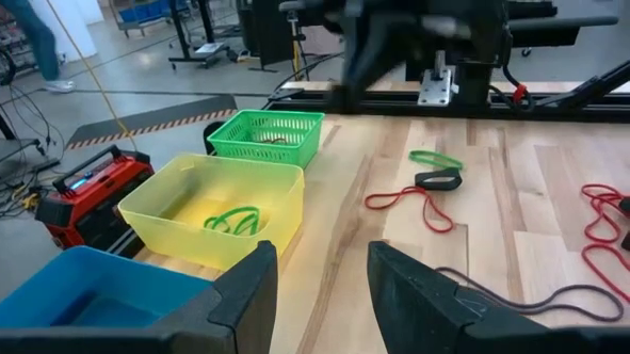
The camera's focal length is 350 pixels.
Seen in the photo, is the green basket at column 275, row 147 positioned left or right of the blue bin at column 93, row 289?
Right
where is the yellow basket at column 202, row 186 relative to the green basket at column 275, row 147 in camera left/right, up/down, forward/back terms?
10.2 centimetres left, 5.2 centimetres down and 0.6 centimetres forward
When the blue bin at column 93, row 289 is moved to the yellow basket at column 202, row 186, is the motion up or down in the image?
Up
